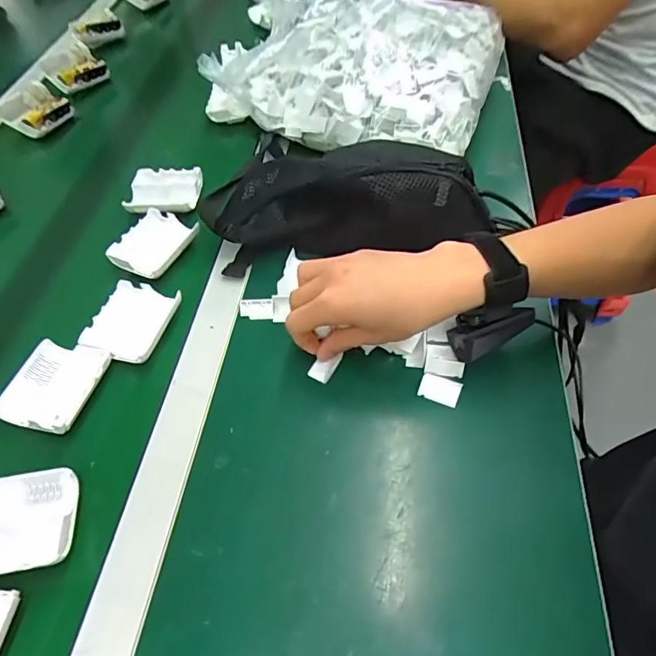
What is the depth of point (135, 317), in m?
0.457
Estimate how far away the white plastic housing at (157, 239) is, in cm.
52.5
